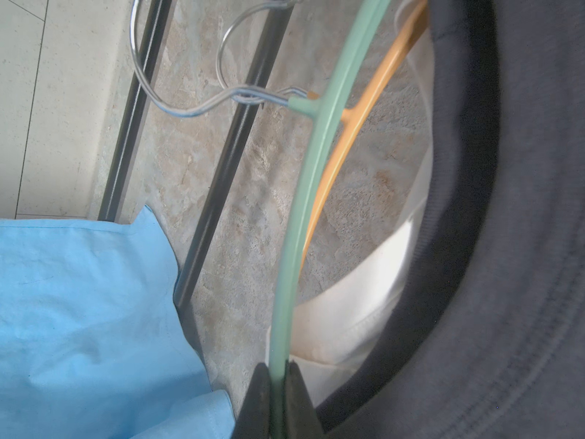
Input: So how far away from us is the spot at pixel (28, 335) in this picture (inches)? Roughly is fine.
Output: about 8 in
Input: I want to know how far the spot at pixel (28, 324) is from the camera. Report lengths in inches. Roughly is fine.
Output: about 8 in
Input: depth of the spot at pixel (562, 110)
Report lengths in inches. Roughly is fine.
Output: about 3 in
Input: What's the z-distance of the spot at pixel (160, 134) from the camera (inches)? Roughly is fine.
Output: about 12 in
Input: The spot at pixel (38, 175) or the spot at pixel (15, 55): which one is nearer the camera?
Output: the spot at pixel (15, 55)
